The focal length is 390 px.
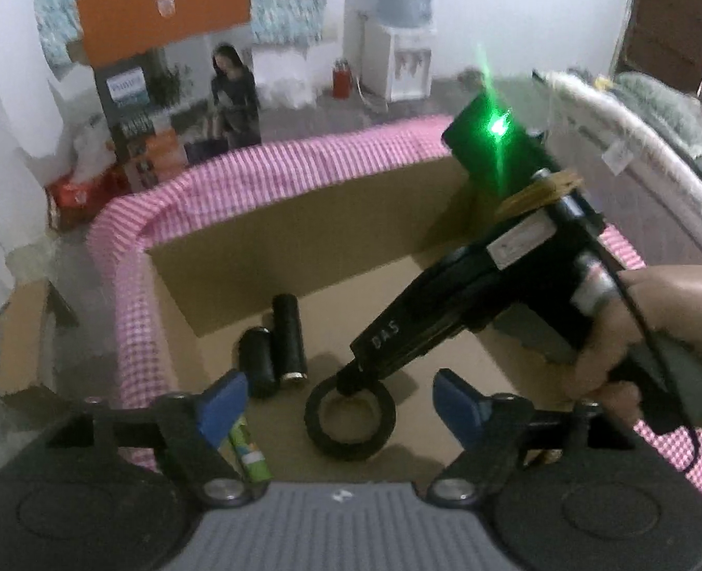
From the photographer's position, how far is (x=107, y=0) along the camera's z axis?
59.6 cm

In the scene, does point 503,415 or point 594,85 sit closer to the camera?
point 503,415

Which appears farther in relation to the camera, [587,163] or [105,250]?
[587,163]

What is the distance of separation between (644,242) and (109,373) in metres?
1.213

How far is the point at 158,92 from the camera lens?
2.859 ft

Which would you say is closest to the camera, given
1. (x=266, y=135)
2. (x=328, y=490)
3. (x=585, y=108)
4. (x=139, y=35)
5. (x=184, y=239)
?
(x=328, y=490)

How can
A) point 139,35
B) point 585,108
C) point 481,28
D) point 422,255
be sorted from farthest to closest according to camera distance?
point 481,28 → point 139,35 → point 585,108 → point 422,255

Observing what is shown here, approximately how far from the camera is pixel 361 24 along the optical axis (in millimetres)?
1506

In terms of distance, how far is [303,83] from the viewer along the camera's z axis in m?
1.590

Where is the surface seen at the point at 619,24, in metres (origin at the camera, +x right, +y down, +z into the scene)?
(2.008, -1.922, 1.835)

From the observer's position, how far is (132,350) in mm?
301

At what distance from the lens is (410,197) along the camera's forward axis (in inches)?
13.50

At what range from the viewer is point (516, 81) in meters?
1.951

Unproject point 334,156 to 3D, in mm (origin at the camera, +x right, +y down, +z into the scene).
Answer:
(-21, -168, 485)

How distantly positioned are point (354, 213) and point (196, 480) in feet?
0.934

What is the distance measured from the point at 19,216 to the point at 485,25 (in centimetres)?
232.9

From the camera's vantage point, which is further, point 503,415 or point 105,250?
point 105,250

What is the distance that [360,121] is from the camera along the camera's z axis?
151.7 centimetres

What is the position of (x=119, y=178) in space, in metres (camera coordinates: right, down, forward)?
(-0.749, -0.346, 1.059)

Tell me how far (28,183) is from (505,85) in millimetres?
2342

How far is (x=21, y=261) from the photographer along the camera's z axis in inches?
38.41

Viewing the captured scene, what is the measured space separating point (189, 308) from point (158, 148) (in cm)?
90.7

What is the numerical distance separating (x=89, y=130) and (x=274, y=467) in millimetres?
1545
